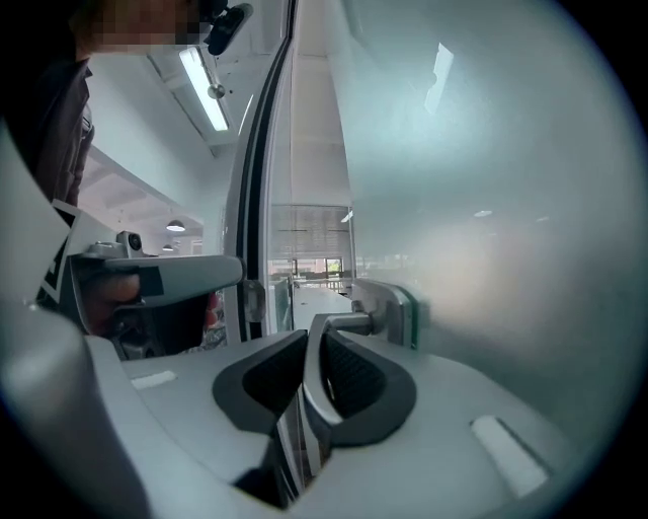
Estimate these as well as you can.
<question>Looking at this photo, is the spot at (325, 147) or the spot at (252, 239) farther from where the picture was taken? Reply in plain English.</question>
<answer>When the spot at (325, 147) and the spot at (252, 239) are compared by camera distance, the farther is the spot at (325, 147).</answer>
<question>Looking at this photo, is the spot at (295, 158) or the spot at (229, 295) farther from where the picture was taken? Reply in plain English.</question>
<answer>When the spot at (295, 158) and the spot at (229, 295) are compared by camera distance, the farther is the spot at (295, 158).</answer>
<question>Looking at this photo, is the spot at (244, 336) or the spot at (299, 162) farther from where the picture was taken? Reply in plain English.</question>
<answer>When the spot at (244, 336) and the spot at (299, 162) are compared by camera distance, the farther is the spot at (299, 162).</answer>
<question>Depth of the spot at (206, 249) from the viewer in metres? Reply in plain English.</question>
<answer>The spot at (206, 249) lies at roughly 2.88 m from the camera.</answer>
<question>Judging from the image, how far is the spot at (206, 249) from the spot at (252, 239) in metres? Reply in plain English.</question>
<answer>Measured in 3D, the distance from the spot at (206, 249) to the spot at (252, 239) is 3.55 m.</answer>
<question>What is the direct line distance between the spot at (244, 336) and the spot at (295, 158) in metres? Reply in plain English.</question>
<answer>From the spot at (244, 336) to the spot at (295, 158) it is 3.58 m.</answer>
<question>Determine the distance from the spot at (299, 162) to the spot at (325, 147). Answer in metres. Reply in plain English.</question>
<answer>Between the spot at (299, 162) and the spot at (325, 147), the distance is 0.70 m.</answer>
